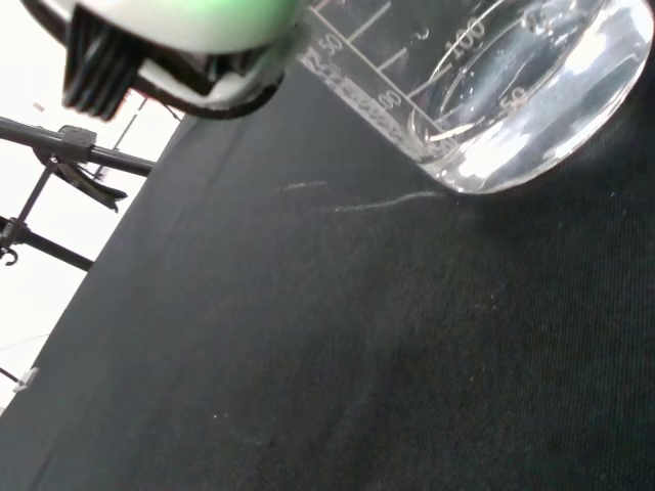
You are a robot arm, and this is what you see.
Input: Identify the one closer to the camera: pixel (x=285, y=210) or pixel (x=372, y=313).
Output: Pixel (x=372, y=313) is closer.
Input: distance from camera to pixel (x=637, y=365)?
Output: Looks like 10.1 cm.
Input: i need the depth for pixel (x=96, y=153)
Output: Looks like 69.2 cm.
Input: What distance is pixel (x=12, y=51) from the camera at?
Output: 519.6 cm or so.
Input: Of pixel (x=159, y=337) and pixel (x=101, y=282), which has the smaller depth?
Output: Pixel (x=159, y=337), it seems.
